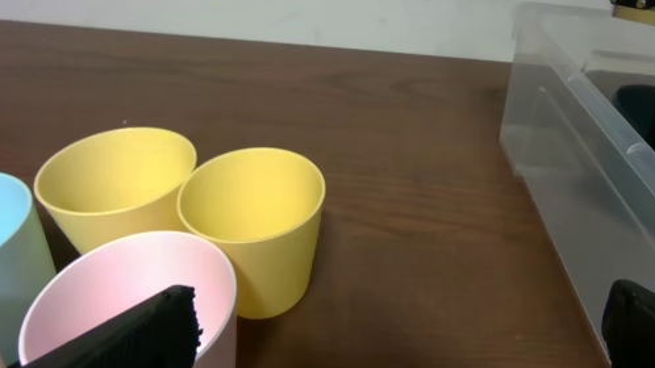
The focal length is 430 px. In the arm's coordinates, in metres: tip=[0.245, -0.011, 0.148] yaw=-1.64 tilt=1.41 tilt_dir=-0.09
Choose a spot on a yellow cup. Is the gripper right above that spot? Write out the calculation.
Yellow cup: pixel (253, 193)
Spot straight below the gripper: below the image
Offset right in the image ~ -0.077 m
Offset up in the image ~ 0.150 m
Image right, in the arm's axes = (cos(yaw), sin(yaw)) = (cos(-1.64), sin(-1.64)) = (-0.069, -0.998)
Image up, in the arm's axes = (-sin(yaw), cos(yaw)) = (0.998, -0.069)
Move = offset right * image right + offset up * image up = -0.077 * (-0.069, -0.998) + 0.150 * (0.998, -0.069) = (0.155, 0.066) m
Target = tip + move = (0.245, -0.011) + (0.155, 0.066) = (0.400, 0.055) m
Distance to move = sqrt(0.155**2 + 0.066**2) = 0.168 m
Lined up (within 0.02 m)? 0.168 >= 0.02, so no
